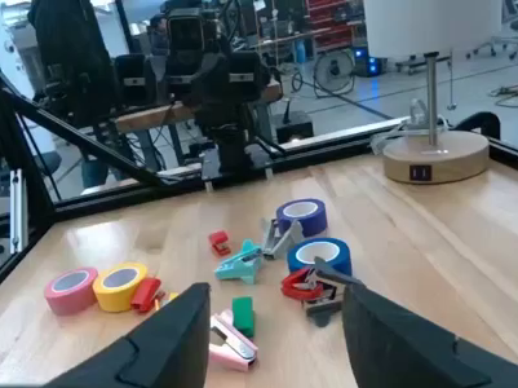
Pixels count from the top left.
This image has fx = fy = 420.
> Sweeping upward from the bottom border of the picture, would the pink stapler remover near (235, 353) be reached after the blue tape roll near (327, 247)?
no
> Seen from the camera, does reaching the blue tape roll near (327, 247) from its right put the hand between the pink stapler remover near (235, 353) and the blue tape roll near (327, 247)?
no
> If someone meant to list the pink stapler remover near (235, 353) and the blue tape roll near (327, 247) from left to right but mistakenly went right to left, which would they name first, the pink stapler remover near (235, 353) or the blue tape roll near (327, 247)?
the blue tape roll
